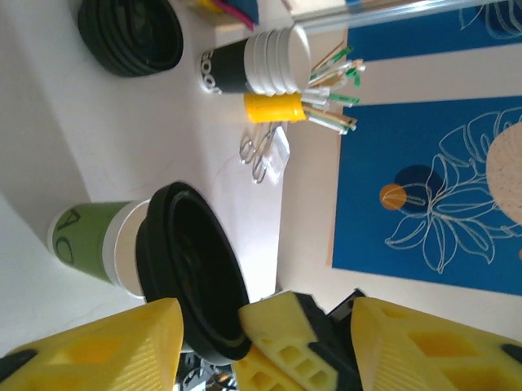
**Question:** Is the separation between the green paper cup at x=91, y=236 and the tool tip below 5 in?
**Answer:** Nope.

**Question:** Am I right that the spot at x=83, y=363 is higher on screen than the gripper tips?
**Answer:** Nope.

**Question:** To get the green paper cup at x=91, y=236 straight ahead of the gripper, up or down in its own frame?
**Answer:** Down.

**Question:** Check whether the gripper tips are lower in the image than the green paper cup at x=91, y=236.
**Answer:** Yep.

